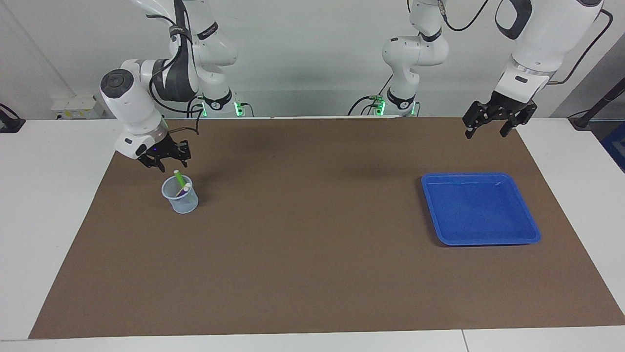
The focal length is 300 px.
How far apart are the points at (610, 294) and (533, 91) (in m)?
0.73
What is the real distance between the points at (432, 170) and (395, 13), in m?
0.92
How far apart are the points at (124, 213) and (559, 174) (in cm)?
154.1
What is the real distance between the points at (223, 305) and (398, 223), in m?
0.58
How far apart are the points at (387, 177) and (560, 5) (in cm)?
66.9
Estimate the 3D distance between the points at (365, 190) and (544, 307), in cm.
59.5
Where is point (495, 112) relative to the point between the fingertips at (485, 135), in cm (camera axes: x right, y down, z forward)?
-2.2, -4.0, -7.9
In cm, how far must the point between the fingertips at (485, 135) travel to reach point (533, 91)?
20.9
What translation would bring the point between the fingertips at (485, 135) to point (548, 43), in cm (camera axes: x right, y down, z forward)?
-2.6, -12.8, -23.7
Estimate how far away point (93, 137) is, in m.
1.17
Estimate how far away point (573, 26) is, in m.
0.49
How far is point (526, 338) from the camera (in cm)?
79.1
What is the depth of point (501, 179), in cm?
106.6
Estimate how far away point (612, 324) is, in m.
0.81
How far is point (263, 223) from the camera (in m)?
0.97
